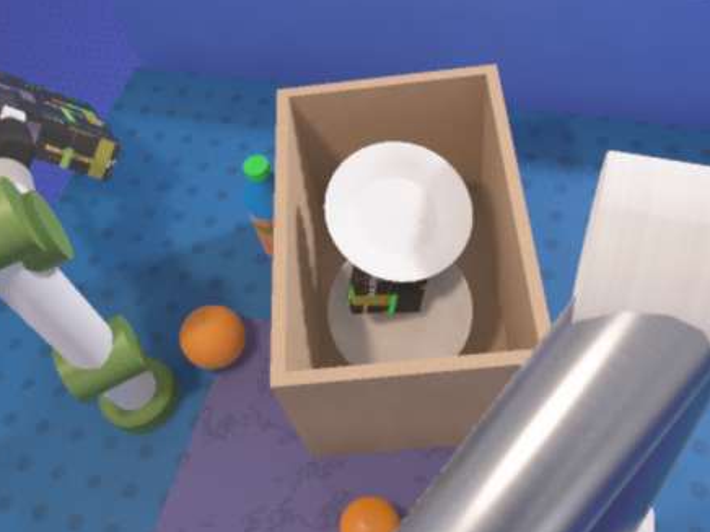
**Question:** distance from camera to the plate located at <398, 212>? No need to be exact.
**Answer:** approx. 801 millimeters

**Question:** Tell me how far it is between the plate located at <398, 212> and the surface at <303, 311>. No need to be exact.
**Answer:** approx. 156 millimeters

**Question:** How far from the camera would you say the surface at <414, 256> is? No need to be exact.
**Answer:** approx. 784 millimeters

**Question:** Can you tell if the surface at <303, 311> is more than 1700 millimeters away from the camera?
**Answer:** no

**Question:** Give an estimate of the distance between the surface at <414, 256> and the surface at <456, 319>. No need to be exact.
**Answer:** approx. 97 millimeters

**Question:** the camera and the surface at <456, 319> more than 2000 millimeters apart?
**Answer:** no

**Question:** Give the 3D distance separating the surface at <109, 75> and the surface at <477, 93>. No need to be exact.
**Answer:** approx. 1825 millimeters

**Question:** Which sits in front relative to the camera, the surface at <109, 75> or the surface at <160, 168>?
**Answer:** the surface at <160, 168>

